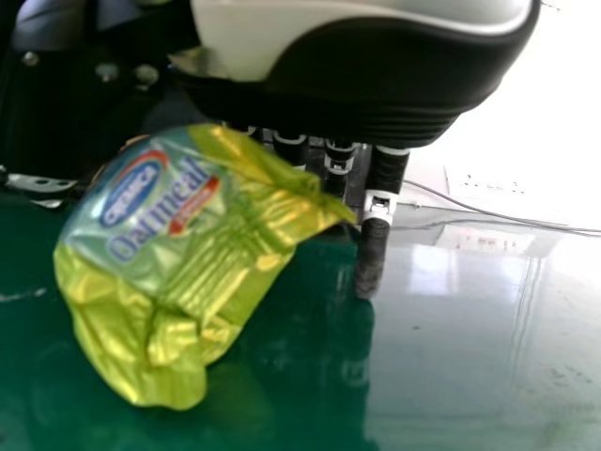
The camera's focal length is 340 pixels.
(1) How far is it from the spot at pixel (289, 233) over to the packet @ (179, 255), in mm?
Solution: 22 mm
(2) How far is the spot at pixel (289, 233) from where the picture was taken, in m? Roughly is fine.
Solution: 0.07 m
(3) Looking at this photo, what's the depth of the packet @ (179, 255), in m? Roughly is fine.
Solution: 0.06 m
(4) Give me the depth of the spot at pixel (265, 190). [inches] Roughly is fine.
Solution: 3 in
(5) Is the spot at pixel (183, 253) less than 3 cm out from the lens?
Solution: No
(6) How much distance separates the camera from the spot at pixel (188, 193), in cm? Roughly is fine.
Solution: 7 cm
